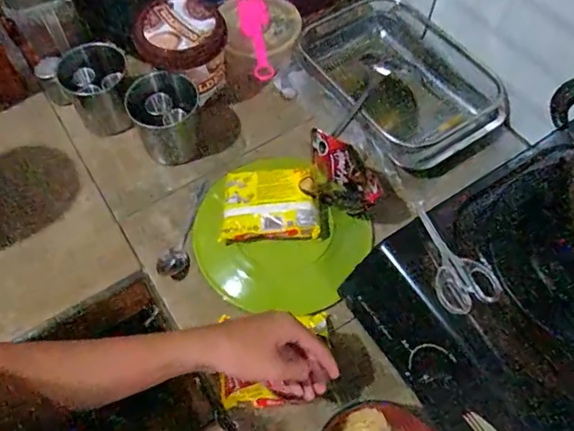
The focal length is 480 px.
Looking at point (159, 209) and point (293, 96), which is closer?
point (159, 209)

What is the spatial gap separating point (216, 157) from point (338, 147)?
0.20m

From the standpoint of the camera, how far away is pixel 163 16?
703 millimetres

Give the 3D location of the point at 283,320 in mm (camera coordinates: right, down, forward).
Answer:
(-3, 103, 469)

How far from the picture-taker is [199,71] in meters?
0.71

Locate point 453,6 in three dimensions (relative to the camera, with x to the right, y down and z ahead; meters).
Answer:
(0.259, -0.326, 0.774)

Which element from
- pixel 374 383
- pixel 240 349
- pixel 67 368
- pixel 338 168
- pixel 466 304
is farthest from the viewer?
pixel 338 168

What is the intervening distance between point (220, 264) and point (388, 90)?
0.36 meters

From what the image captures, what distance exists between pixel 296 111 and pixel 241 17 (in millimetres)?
171

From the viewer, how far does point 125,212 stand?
71.0 cm

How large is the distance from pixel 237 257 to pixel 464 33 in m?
0.50

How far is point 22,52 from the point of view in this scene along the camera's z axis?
859 millimetres

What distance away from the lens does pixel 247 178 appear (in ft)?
2.14

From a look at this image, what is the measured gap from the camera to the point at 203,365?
43.0 cm

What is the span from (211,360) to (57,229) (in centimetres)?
38.2

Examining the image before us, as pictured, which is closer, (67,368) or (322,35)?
(67,368)

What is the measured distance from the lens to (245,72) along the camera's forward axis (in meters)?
0.77

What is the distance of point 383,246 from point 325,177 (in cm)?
17.5

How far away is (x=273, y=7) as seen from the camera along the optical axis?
0.80 metres

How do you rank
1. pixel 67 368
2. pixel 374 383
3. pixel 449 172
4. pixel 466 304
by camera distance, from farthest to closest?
pixel 449 172, pixel 374 383, pixel 466 304, pixel 67 368

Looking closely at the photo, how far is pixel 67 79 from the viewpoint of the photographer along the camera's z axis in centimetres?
71.3

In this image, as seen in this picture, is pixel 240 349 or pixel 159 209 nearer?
pixel 240 349

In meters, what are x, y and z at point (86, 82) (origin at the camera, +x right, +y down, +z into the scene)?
(-0.302, -0.200, 0.719)
